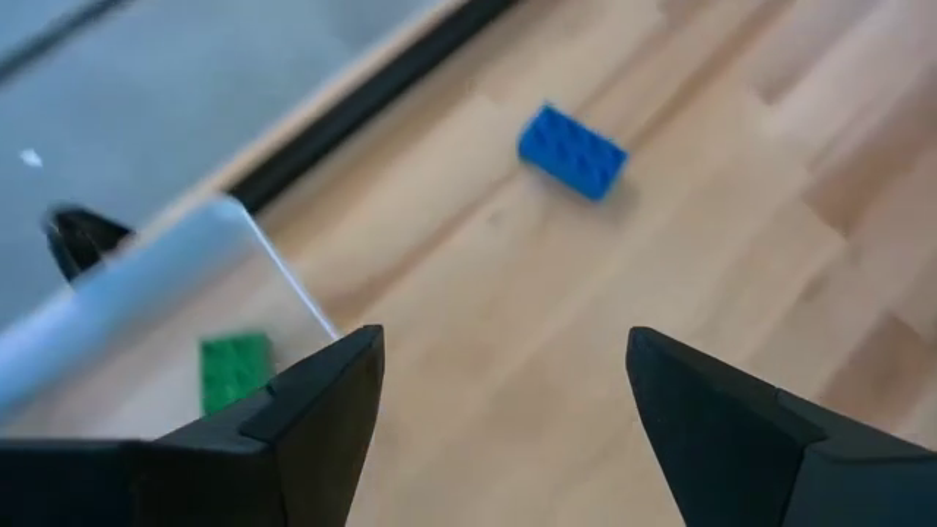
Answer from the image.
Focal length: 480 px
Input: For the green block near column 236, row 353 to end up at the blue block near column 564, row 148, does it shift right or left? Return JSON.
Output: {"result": "right"}
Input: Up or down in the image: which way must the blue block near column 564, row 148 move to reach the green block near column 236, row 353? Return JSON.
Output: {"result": "down"}
